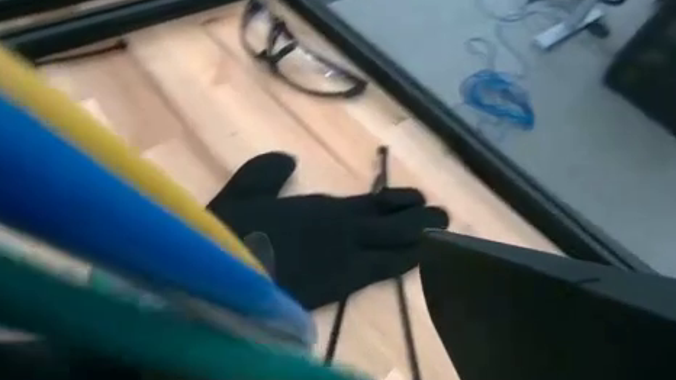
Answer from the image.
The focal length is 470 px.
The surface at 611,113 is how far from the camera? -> 2.097 m
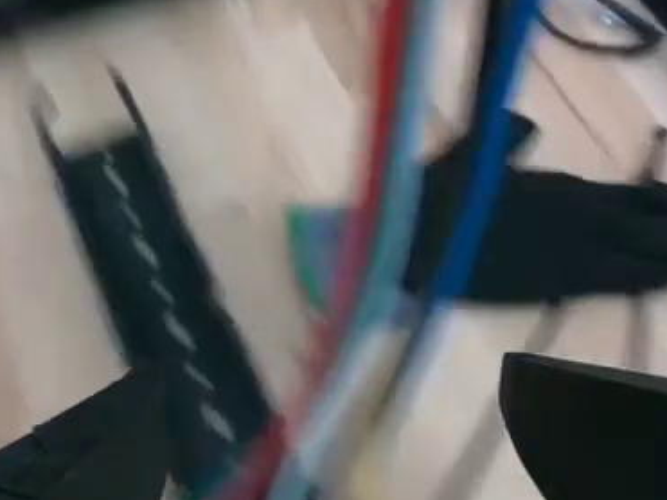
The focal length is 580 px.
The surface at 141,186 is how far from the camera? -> 0.309 m
